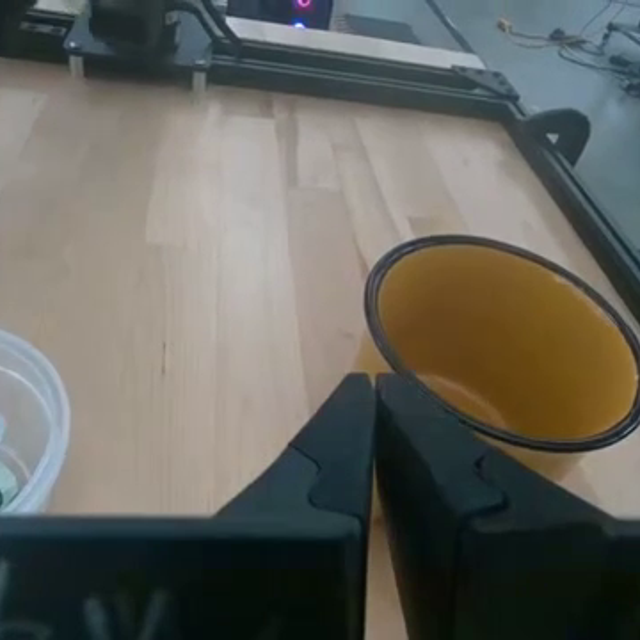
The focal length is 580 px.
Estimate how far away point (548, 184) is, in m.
0.511
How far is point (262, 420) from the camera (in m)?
0.283
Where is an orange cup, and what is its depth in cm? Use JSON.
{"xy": [504, 347], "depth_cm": 27.7}
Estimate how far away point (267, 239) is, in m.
0.386
